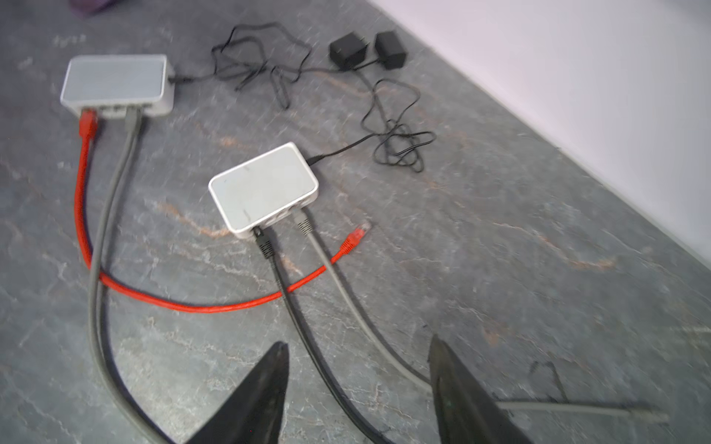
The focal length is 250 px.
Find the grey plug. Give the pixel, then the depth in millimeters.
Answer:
(304, 225), 280 millimeters

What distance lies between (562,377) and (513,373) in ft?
0.191

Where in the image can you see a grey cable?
[319, 244]

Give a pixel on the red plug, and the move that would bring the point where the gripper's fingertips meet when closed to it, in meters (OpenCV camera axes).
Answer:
[356,235], offset (-0.002, -0.027, 0.191)

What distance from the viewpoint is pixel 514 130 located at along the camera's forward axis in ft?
1.309

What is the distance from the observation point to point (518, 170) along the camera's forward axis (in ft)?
1.215

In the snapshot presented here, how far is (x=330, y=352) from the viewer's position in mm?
249

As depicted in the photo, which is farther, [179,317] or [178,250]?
[178,250]

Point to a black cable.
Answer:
(278, 275)

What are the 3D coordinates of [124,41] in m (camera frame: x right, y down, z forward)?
(-0.330, -0.227, 0.350)

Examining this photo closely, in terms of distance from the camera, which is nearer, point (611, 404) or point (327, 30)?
point (611, 404)

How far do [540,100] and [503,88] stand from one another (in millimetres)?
59

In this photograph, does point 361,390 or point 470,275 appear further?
point 470,275

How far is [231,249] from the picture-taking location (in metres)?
0.271

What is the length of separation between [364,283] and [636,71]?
1.381ft

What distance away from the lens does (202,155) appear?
30.5 centimetres

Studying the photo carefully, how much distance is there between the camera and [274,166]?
290mm

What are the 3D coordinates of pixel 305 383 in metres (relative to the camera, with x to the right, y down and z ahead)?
(-0.051, 0.151, 0.237)

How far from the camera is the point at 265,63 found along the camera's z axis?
0.371 m

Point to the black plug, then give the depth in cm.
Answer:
(265,242), 26.4 cm

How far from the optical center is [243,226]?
25.9 cm

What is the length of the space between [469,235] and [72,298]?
42.2cm

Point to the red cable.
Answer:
(194, 309)
